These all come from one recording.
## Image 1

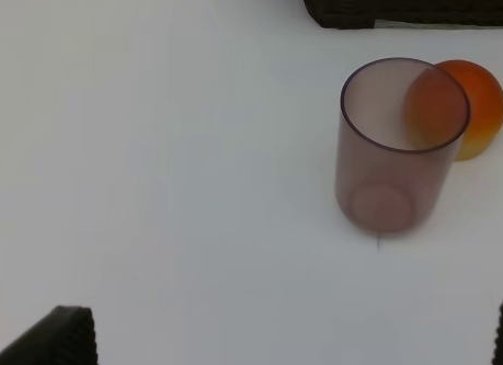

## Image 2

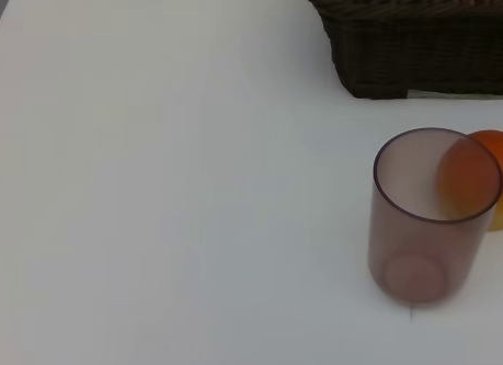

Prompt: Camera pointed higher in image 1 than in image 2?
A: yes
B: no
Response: B: no

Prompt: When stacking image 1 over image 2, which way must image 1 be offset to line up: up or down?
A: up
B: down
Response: B: down

